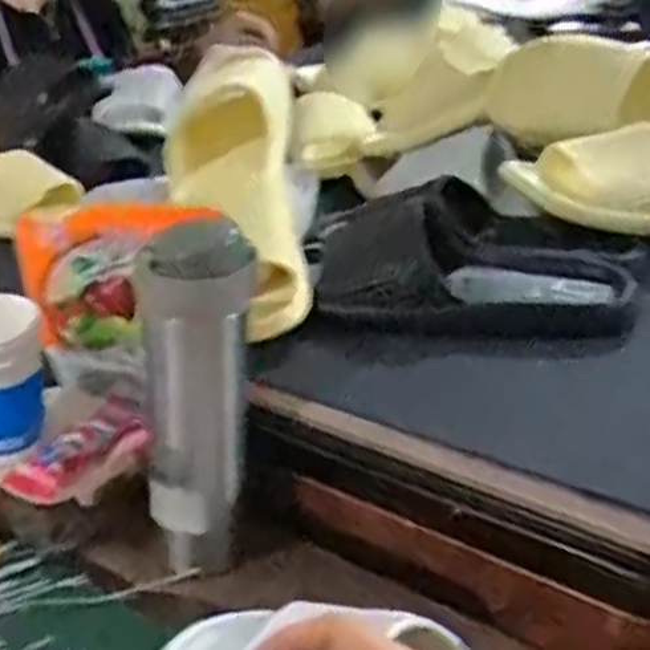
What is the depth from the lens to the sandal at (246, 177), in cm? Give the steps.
Opposite edges: (221, 46), (250, 342)
Real size across the line of sight ~ 22.7 cm
Apparent size = sqrt((250 - 221)**2 + (342 - 46)**2) = 297 px
Focal length ~ 930 px
Depth = focal length * real size / apparent size = 930 * 22.7 / 297 = 71.1 cm
